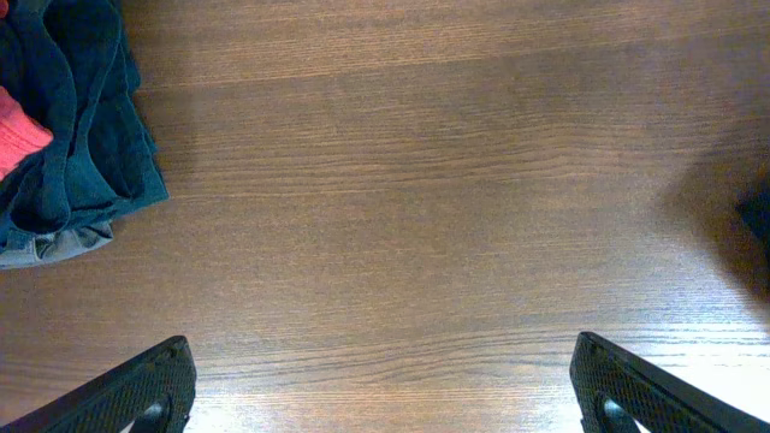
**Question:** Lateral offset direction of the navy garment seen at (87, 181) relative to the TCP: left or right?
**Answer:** left

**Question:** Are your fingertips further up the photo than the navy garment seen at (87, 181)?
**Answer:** no

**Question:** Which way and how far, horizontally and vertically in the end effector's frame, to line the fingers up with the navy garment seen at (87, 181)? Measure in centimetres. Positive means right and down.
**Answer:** [-22.7, 3.3]

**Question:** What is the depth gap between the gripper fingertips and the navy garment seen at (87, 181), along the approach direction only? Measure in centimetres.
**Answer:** 20.6

